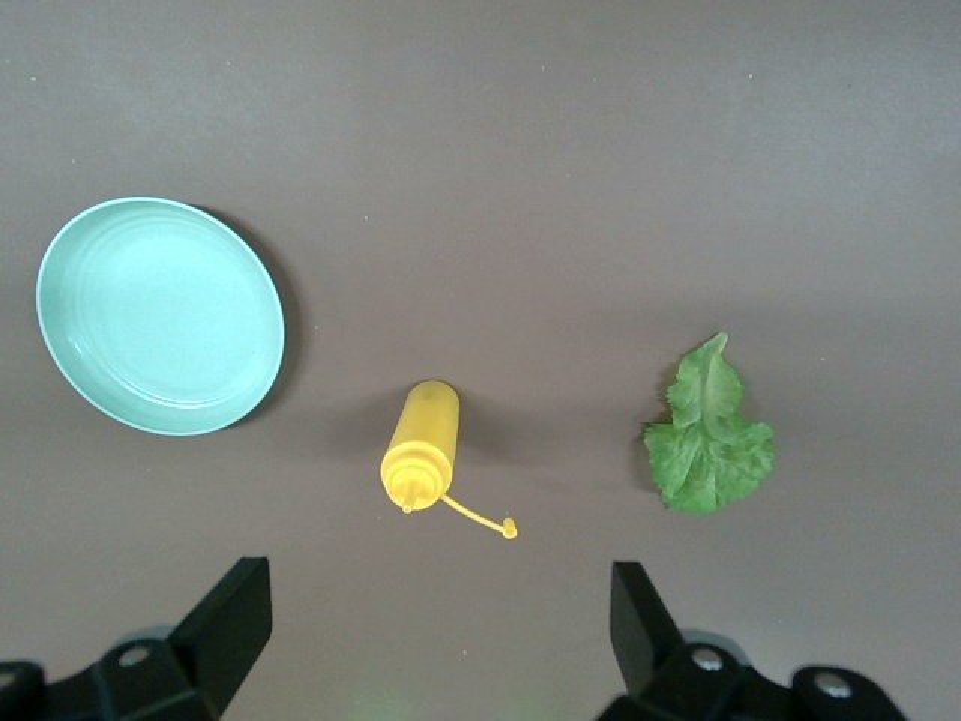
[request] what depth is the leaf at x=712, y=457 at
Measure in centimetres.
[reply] ~52.5 centimetres
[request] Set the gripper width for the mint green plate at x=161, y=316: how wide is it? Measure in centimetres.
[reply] ~19.9 centimetres
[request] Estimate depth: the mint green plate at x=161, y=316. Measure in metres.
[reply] ~0.487 metres
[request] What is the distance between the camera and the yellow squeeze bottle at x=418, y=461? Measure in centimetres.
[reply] ~37.3 centimetres
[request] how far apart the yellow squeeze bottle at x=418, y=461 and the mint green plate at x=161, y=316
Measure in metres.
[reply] ~0.276 metres
